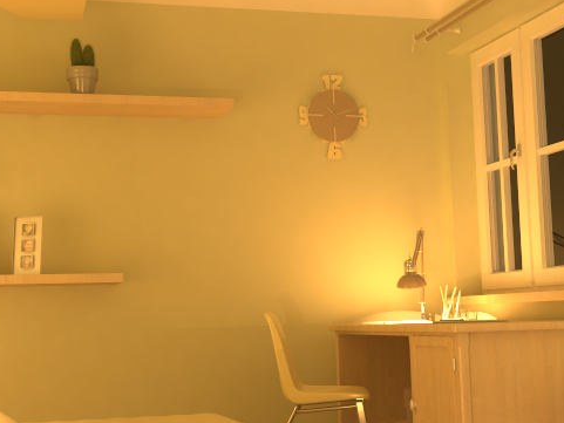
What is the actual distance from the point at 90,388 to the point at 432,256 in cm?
183

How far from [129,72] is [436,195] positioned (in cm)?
168

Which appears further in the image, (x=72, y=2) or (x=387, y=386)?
(x=387, y=386)

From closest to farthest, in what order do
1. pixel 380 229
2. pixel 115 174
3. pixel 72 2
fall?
pixel 72 2, pixel 115 174, pixel 380 229

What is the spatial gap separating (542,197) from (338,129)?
1.08 meters

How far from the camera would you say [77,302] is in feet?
15.8

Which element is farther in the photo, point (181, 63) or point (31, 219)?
point (181, 63)

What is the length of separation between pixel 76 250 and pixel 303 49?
1.52 meters

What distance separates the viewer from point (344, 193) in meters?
5.23

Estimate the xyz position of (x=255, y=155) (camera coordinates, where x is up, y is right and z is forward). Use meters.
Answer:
(0.28, -0.13, 5.12)

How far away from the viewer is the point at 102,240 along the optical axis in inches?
192

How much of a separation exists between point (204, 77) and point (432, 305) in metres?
1.62

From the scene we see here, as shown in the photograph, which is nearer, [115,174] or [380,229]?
[115,174]

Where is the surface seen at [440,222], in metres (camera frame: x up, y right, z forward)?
(-0.05, 0.81, 5.36)

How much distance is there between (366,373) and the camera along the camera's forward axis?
4.98 metres

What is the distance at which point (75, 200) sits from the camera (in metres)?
4.85

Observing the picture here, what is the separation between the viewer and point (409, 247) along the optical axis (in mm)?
5297

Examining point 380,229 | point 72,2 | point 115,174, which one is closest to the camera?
point 72,2

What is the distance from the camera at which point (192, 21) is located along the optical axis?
201 inches

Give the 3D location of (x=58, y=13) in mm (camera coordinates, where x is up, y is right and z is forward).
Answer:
(894, -1011, 4672)

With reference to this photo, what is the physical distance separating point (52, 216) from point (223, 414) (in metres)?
1.23

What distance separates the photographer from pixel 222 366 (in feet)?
16.3

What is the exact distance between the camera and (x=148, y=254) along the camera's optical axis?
16.1ft
